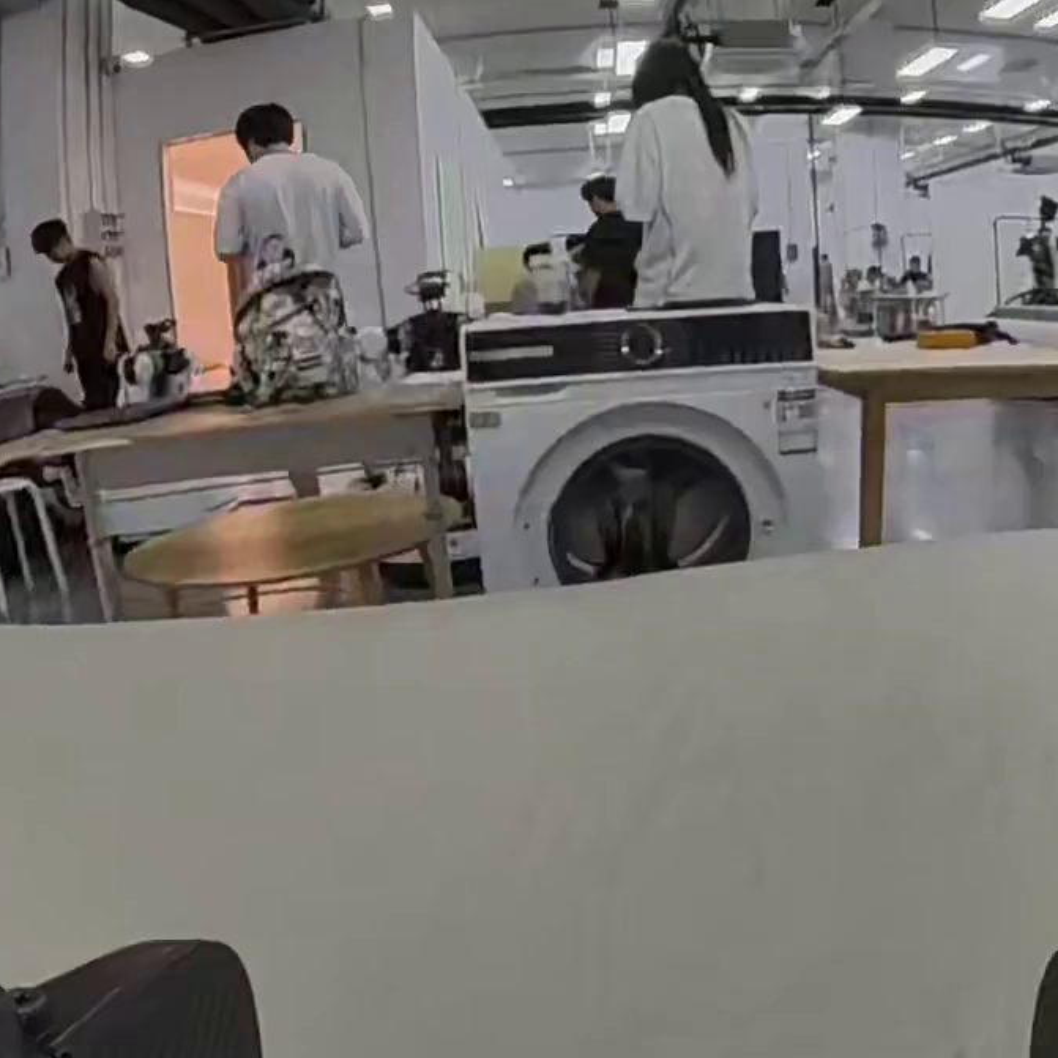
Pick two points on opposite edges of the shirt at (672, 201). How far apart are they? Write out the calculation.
True size ≈ 37.2 cm
Endpoints: (622, 201), (752, 201)
Size in pixels = 752 - 622 = 130 px
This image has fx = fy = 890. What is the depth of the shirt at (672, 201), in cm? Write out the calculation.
Distance from the camera = focal length × true size / size in pixels = 890 × 37.2 / 130 = 254.7 cm
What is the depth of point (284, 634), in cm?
90.0
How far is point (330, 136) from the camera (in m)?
5.743
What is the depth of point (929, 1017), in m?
0.364
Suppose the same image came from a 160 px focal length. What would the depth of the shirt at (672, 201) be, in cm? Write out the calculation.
Distance from the camera = focal length × true size / size in pixels = 160 × 37.2 / 130 = 45.8 cm
